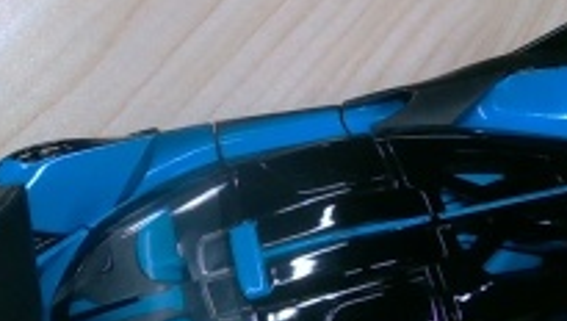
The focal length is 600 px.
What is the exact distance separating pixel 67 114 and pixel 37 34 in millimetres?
27

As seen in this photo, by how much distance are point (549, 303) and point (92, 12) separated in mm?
125

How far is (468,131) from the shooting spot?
0.109 metres

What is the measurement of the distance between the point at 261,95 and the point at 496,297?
7.5 cm

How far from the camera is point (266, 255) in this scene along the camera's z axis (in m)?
0.088

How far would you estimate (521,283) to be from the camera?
0.094m

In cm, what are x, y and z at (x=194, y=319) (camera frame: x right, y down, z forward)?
(-1.4, 2.5, 9.2)

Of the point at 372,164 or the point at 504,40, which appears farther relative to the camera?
the point at 504,40

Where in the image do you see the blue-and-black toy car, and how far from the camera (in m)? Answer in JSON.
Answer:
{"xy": [300, 305], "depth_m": 0.087}

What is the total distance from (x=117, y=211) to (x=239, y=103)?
4.9cm

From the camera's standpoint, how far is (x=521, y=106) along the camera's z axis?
0.371 ft

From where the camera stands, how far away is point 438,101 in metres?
0.114

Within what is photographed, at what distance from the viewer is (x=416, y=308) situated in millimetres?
88

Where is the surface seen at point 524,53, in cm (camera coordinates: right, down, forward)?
(4.7, -2.1, 11.8)

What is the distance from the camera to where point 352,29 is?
0.516 ft

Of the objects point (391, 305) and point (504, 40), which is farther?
point (504, 40)

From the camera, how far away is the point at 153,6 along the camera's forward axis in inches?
6.17

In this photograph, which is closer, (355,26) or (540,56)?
(540,56)
